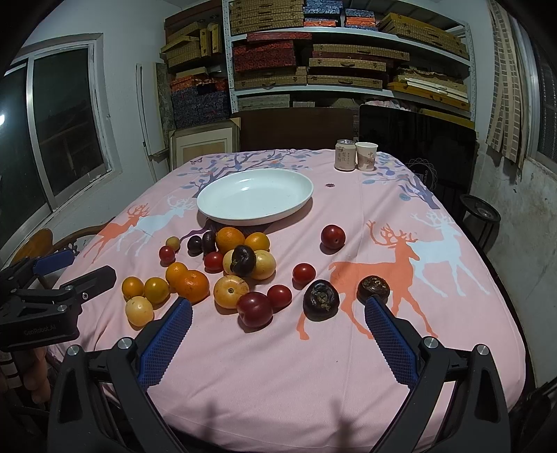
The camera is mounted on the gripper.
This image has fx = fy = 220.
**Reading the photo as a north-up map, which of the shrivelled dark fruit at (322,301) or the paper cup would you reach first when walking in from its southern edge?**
the shrivelled dark fruit

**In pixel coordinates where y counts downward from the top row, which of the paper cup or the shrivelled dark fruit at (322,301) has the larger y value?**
the shrivelled dark fruit

